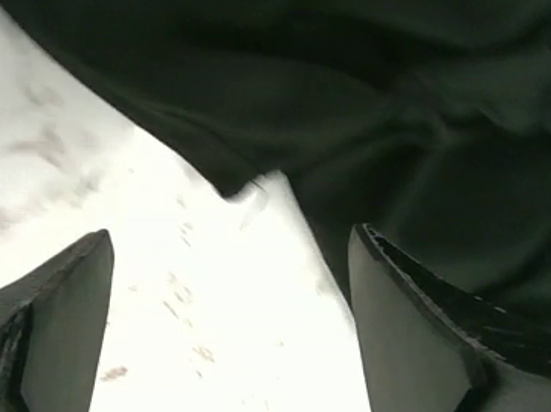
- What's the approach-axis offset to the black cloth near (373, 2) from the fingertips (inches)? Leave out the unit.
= 3.1
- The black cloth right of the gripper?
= yep
